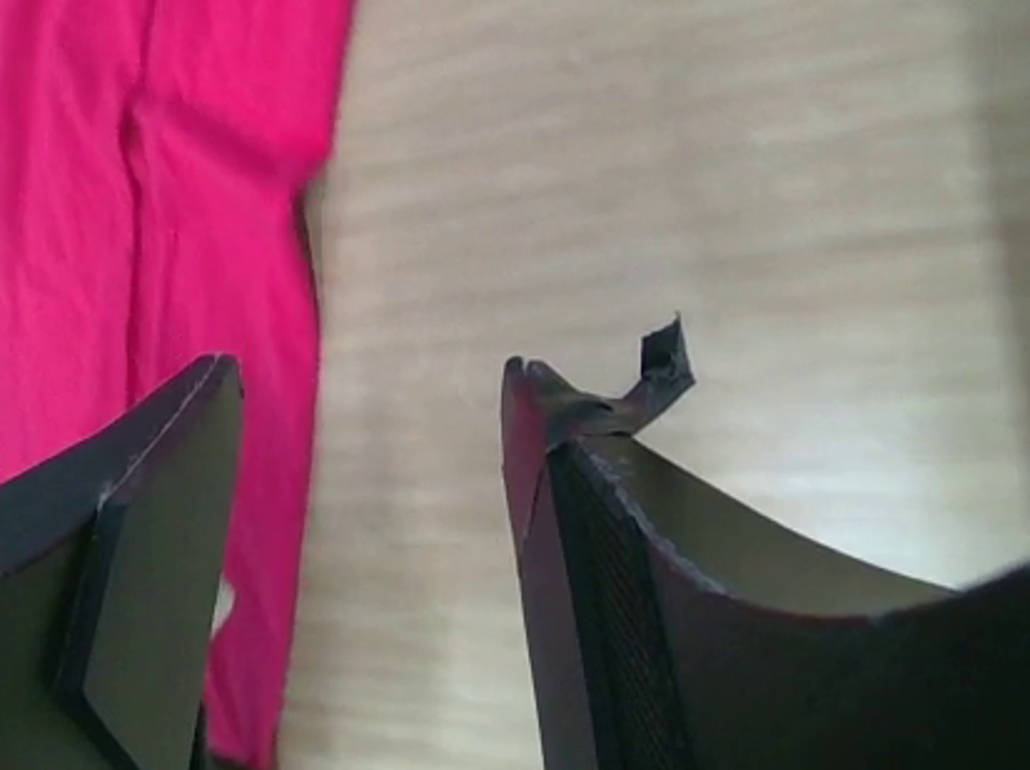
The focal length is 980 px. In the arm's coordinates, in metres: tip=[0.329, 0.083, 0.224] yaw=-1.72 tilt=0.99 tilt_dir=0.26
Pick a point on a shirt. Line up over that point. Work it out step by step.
Shirt: pixel (173, 36)
Going straight down, the gripper lands at: (697, 316)
Gap right in the picture ≈ -0.222 m
Gap up in the picture ≈ 0.116 m
Picture right, in the arm's axes = (cos(yaw), sin(yaw)) = (cos(-1.72), sin(-1.72)) = (-0.149, -0.989)
Picture up, in the arm's axes = (-sin(yaw), cos(yaw)) = (0.989, -0.149)
Move = gap right × picture right + gap up × picture up = -0.222 × (-0.149, -0.989) + 0.116 × (0.989, -0.149) = (0.148, 0.202) m
Goal = tip + move = (0.329, 0.083) + (0.148, 0.202) = (0.477, 0.285) m
Length of the move = √(0.148² + 0.202²) = 0.250 m
Already lined up (within 0.02 m)? 0.250 ≥ 0.02, so no
